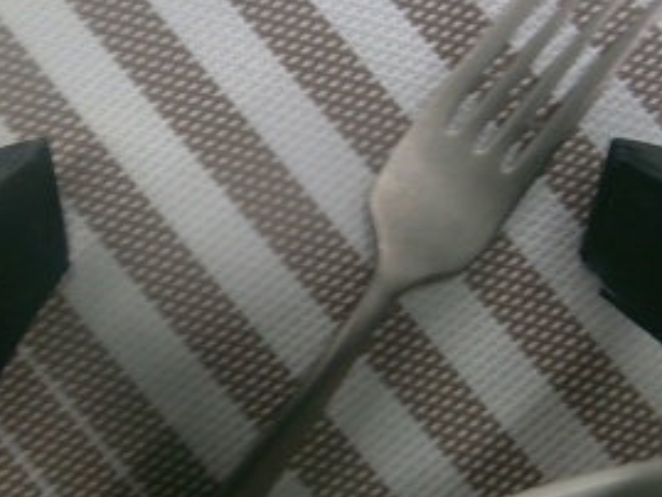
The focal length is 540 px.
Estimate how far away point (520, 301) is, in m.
0.098
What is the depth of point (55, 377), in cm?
9.9
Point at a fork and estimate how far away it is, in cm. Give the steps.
Location: (458, 175)
Endpoints: (380, 177), (481, 252)
Span in pixels = sqrt((481 - 380)^2 + (252 - 177)^2) = 126 px
Real span: about 2.3 cm
Distance from the camera = focal length * real span / span in pixels = 540 * 2.3 / 126 = 9.9 cm
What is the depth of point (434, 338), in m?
0.098
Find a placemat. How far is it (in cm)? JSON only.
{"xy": [222, 50], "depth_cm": 9.8}
